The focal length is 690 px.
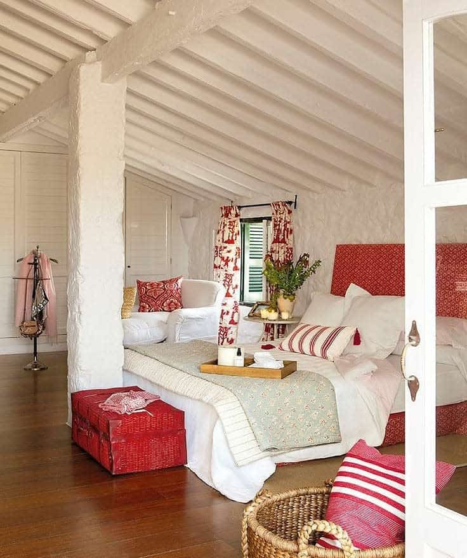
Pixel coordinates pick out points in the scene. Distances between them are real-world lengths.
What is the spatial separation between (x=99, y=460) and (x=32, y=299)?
4.40 m

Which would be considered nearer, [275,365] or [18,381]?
[275,365]

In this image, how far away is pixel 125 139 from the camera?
7195mm

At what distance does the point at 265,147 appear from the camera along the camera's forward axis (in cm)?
604

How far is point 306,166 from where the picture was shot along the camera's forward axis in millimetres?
6133

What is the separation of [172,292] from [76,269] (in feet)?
11.1

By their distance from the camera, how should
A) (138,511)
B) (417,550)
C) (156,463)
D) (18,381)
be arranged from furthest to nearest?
(18,381) → (156,463) → (138,511) → (417,550)

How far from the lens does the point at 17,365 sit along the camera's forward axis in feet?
25.3

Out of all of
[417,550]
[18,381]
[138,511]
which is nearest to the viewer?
[417,550]

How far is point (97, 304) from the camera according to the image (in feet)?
16.1

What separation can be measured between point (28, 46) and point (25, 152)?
3239 millimetres

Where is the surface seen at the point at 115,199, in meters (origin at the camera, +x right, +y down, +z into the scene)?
(-0.85, -0.57, 4.97)

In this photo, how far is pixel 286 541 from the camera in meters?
2.38

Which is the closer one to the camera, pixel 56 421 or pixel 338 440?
pixel 338 440

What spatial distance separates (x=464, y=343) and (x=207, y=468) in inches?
84.4

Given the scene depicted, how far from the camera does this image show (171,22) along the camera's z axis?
157 inches

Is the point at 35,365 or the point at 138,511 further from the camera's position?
the point at 35,365

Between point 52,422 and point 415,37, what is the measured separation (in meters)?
4.03

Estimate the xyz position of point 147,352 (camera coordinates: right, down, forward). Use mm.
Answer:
(-640, 548, 5148)

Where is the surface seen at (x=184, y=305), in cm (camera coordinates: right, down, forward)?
(-59, 32, 824)

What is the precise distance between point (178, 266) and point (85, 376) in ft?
15.2

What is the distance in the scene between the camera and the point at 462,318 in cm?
216

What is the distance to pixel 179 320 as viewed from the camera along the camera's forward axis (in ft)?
24.3
